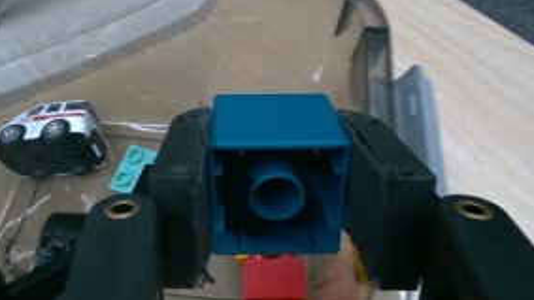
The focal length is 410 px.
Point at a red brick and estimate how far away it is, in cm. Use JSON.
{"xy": [274, 280], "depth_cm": 20.6}
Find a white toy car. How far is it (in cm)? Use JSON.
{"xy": [48, 136], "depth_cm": 24.3}
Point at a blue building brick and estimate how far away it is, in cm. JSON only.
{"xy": [274, 172], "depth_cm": 8.6}
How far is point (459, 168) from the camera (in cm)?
27.2
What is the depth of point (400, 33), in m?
0.336
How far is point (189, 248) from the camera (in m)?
0.074
